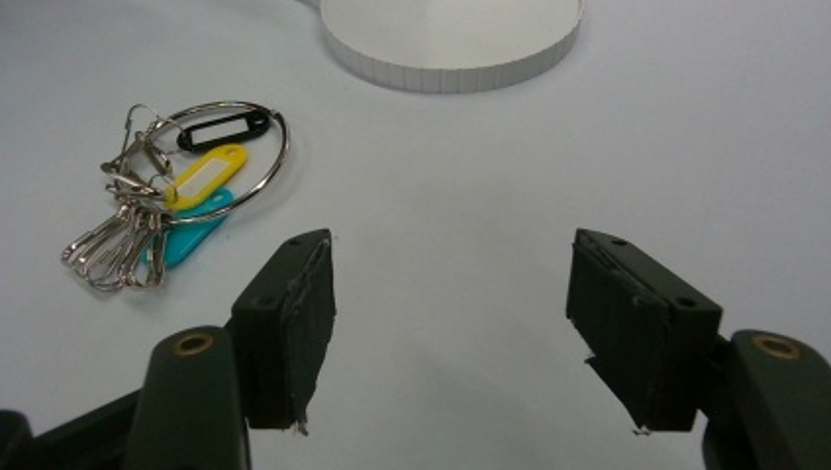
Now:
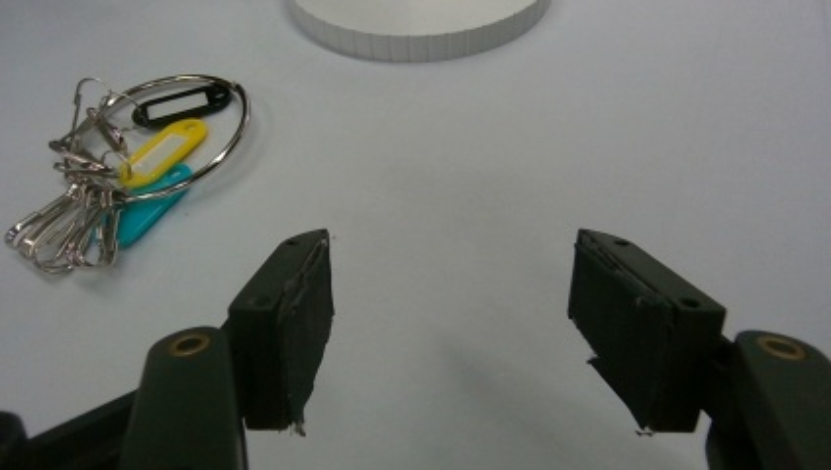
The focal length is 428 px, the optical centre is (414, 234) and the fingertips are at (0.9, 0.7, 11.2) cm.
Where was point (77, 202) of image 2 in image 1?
[126, 223]
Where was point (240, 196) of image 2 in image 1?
[278, 222]
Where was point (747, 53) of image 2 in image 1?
[773, 86]
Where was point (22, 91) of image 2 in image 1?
[76, 114]
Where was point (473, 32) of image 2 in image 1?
[503, 66]
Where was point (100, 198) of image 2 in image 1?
[149, 221]
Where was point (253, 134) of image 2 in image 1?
[291, 162]
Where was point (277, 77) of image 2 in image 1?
[314, 105]
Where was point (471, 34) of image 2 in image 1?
[501, 68]
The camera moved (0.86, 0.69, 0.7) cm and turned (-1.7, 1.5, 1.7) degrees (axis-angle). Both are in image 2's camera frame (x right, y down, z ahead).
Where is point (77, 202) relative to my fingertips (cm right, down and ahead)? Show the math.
Match in image 1: (126, 223)
Lens distortion: small
Corrected for the turn = (126, 223) rotated by (1.7, -1.5, -1.7) degrees = (109, 219)
Parallax in x = 109 - 77 = 32 px
Pixels from centre = 109 - 414 = -305 px
Depth = (focal length * move right - pixels from centre * move ahead) / parallax = (428 * 0.86 - (-305) * 0.7) / 32 = (368.08 - (-213.5)) / 32 = 581.58 / 32 = 18.2 cm
Right of the camera ~ -14.5 cm
Down from the camera ~ -1.4 cm
From the fingertips = (right, down, depth) - fingertips = (-14.5, -1.4, 18.2) - (0.9, 0.7, 11.2) = (-15.4, -2.1, 7.0) cm
Between the fingers? no
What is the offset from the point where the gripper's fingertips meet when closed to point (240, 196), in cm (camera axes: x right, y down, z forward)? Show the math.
Match in image 1: (278, 222)
Lens distortion: small
Corrected for the turn = (278, 222) rotated by (1.7, -1.5, -1.7) degrees = (265, 213)
Parallax in x = 265 - 240 = 25 px
Pixels from centre = 265 - 414 = -149 px
Depth = (focal length * move right - pixels from centre * move ahead) / parallax = (428 * 0.86 - (-149) * 0.7) / 25 = (368.08 - (-104.3)) / 25 = 472.38 / 25 = 18.9 cm
Right of the camera = (x - centre x) * depth / focal length = (240 - 414) * 18.9 / 428 = -7.7 cm
Down from the camera = (y - centre y) * depth / focal length = (196 - 234) * 18.9 / 428 = -1.7 cm
From the fingertips = (right, down, depth) - fingertips = (-7.7, -1.7, 18.9) - (0.9, 0.7, 11.2) = (-8.6, -2.4, 7.7) cm
Between the fingers? no
